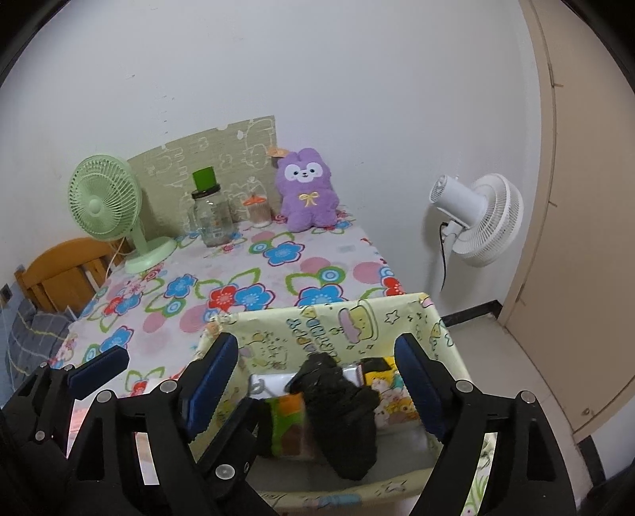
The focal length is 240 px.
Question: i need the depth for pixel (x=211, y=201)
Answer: 50.9 centimetres

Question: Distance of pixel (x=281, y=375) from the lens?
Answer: 24.1 centimetres

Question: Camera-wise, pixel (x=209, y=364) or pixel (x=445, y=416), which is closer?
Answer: pixel (x=445, y=416)

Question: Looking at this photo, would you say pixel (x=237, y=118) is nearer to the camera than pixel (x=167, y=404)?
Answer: no

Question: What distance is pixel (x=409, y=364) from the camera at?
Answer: 9.5 centimetres

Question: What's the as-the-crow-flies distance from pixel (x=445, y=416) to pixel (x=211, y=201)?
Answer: 56.8 centimetres

